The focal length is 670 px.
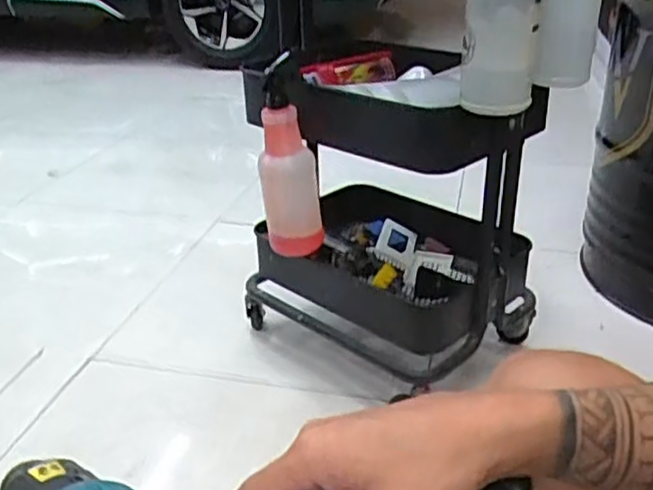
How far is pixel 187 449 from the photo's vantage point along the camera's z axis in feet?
3.659

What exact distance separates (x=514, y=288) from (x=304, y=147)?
44.1 centimetres

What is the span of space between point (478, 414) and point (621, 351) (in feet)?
3.812

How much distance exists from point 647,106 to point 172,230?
1.271 meters

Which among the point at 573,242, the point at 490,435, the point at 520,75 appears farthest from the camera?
the point at 573,242

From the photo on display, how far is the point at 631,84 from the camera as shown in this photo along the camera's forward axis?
49.41 inches

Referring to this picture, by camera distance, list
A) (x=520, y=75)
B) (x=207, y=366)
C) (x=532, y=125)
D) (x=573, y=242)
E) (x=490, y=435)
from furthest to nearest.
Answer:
(x=573, y=242), (x=207, y=366), (x=532, y=125), (x=520, y=75), (x=490, y=435)

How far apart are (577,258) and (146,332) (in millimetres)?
982

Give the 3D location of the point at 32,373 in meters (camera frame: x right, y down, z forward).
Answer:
(-0.548, 0.239, 1.260)

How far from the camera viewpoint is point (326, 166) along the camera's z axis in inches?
52.08

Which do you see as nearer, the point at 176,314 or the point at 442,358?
the point at 442,358

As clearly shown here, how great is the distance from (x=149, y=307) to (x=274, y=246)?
373mm

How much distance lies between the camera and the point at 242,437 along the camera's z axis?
1118 mm

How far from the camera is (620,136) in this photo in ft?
4.252

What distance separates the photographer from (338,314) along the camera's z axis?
3.713 feet

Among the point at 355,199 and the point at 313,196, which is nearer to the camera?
the point at 313,196

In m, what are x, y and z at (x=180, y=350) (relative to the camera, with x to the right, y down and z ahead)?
(-0.270, 0.196, 1.249)

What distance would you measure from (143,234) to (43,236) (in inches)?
11.23

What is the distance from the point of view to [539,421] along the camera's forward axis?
11.61 inches

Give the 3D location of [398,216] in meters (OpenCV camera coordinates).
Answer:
(0.143, -0.057, 1.353)

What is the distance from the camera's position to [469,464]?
281 mm

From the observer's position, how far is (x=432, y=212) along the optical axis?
4.421 ft
